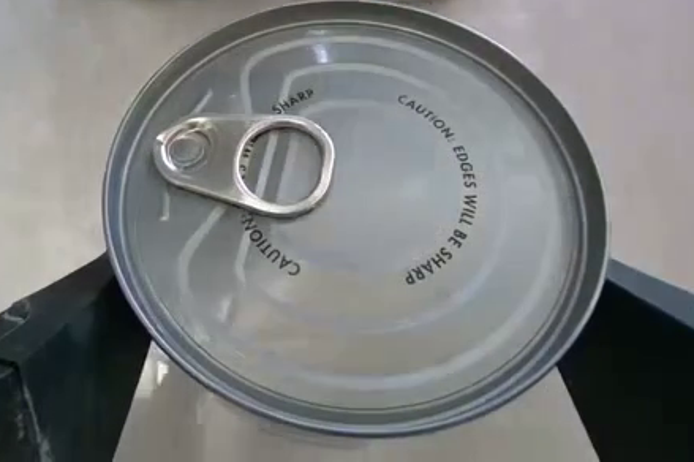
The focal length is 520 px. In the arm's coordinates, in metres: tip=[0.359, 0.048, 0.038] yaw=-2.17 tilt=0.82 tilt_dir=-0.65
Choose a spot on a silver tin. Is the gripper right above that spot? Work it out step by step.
Silver tin: at (369, 317)
Spot straight below the gripper: (355, 265)
Gap right in the image ≈ -0.001 m
Gap up in the image ≈ -0.016 m
Image right, in the arm's axes = (cos(yaw), sin(yaw)) = (cos(-2.17), sin(-2.17)) = (-0.564, -0.826)
Image up, in the arm's axes = (-sin(yaw), cos(yaw)) = (0.826, -0.564)
Move = gap right × image right + gap up × image up = -0.001 × (-0.564, -0.826) + (-0.016) × (0.826, -0.564) = (-0.013, 0.010) m
Target = tip + move = (0.359, 0.048) + (-0.013, 0.010) = (0.346, 0.058) m
Length of the move = √((-0.013)² + 0.010²) = 0.016 m
Lined up (within 0.02 m)? 0.016 < 0.02, so yes
